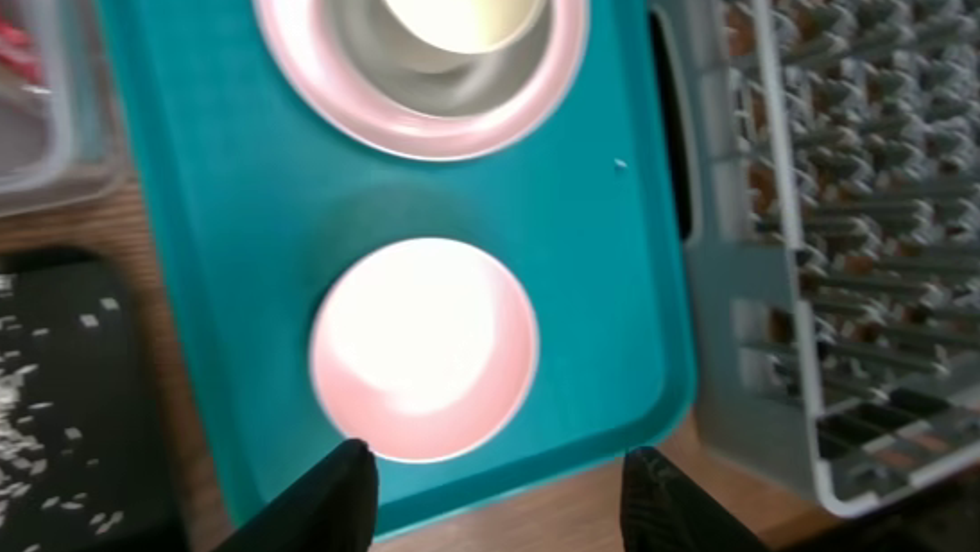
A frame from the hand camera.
Q: How far does the small pink bowl seen at (425, 332) lie from the point of view of this shot? (Unit: m) A rough figure will do.
A: In this image, the depth of the small pink bowl seen at (425, 332) is roughly 0.35 meters.
Q: I'm about to grab the small pink bowl seen at (425, 332). How wide is it? (Unit: m) A rough figure will do.
A: From the image, the width of the small pink bowl seen at (425, 332) is estimated at 0.12 meters.
